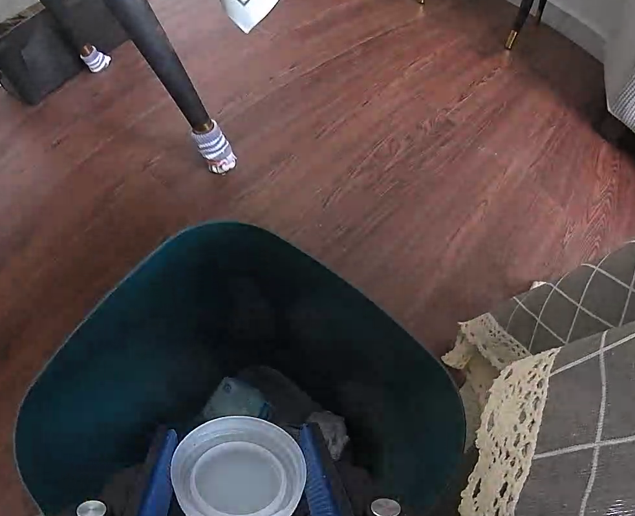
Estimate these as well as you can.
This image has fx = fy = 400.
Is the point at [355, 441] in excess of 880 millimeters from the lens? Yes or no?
No
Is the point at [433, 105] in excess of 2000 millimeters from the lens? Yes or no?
No
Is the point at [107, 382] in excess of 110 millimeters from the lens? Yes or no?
Yes
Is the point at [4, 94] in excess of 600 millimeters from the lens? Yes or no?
Yes
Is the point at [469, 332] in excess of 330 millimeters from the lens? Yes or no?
Yes
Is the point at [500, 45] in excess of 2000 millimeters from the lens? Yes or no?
No
